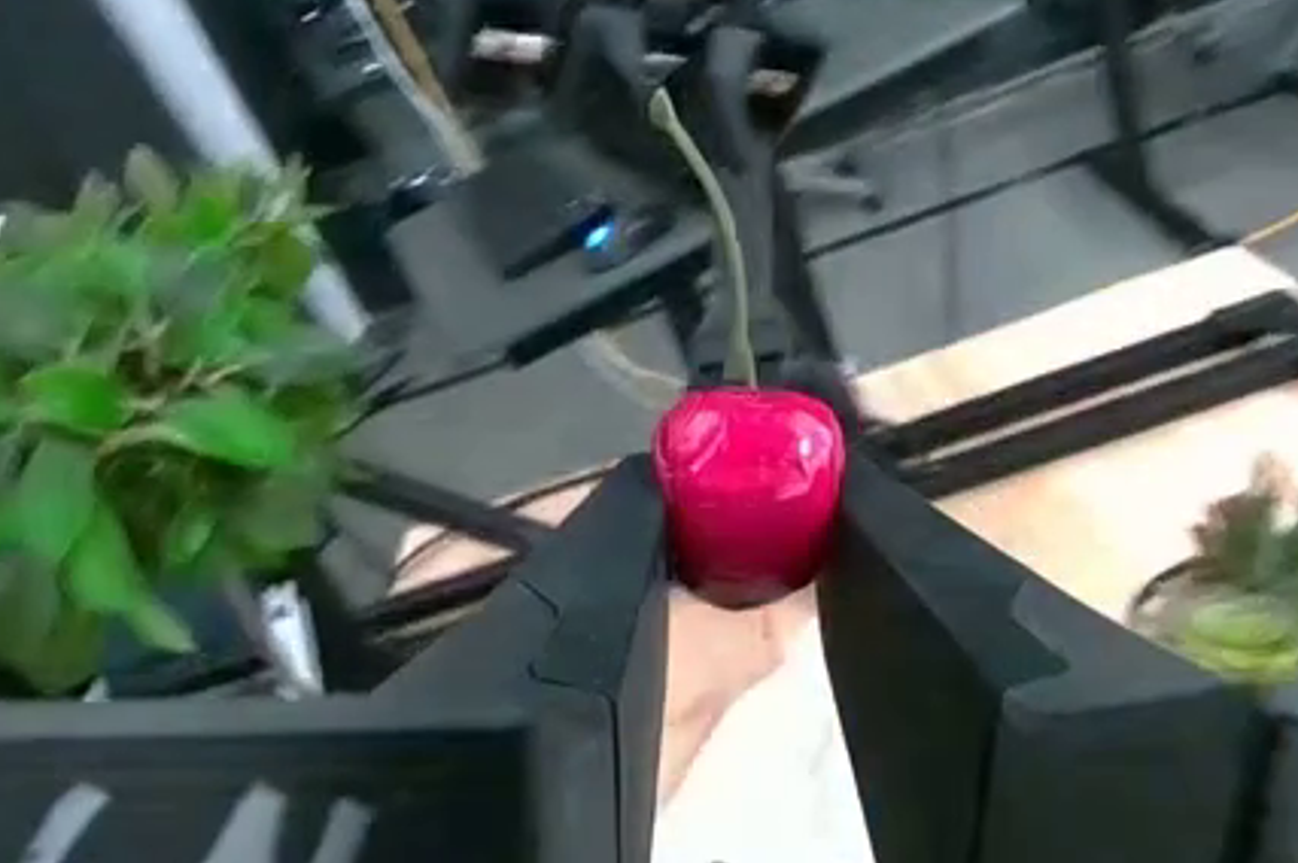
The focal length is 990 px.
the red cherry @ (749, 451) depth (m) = 0.094
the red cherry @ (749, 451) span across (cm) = 1.6
